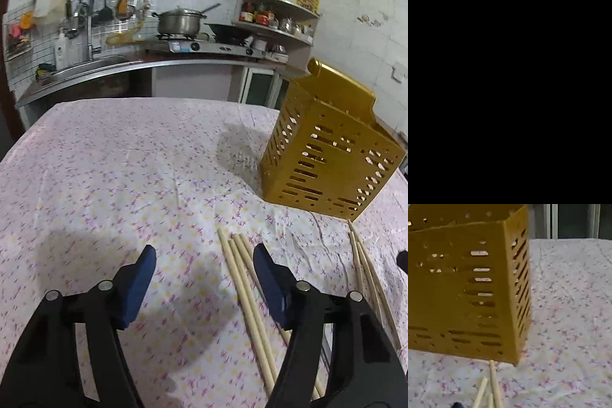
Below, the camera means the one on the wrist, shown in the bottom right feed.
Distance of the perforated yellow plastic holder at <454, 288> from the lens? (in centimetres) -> 18.9 centimetres
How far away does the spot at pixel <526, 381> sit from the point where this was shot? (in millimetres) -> 204 millimetres
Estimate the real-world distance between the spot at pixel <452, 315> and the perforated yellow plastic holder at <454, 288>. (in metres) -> 0.029 metres
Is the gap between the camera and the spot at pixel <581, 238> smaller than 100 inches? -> yes
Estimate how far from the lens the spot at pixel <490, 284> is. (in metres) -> 0.180 metres
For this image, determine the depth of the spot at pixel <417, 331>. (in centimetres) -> 23.4 centimetres
